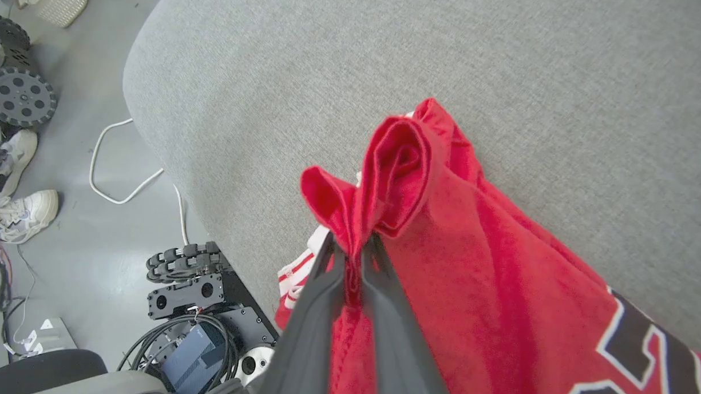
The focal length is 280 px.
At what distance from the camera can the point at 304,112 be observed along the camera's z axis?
0.220m

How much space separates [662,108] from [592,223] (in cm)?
7.7

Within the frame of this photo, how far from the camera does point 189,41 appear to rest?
290 millimetres

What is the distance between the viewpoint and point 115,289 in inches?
32.58

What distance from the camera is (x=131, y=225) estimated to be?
0.842 m

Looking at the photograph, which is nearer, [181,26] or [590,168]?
[590,168]

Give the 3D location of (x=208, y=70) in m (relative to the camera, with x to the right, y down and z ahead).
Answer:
(-0.137, -0.122, 0.270)

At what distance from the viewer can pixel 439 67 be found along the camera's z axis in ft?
0.613

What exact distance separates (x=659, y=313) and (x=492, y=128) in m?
0.127

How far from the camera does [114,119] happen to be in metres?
0.948

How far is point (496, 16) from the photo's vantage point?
0.183 metres

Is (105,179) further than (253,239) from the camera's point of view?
Yes

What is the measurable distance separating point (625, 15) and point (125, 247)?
1117 mm

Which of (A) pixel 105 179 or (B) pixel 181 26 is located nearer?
(B) pixel 181 26

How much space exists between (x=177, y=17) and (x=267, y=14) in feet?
0.458

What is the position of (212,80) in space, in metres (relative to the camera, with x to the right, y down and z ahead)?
(-0.130, -0.110, 0.266)

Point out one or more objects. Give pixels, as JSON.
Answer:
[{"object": "garment", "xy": [474, 268]}, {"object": "black lettering", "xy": [641, 342]}]

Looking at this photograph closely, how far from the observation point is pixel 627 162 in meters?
0.146
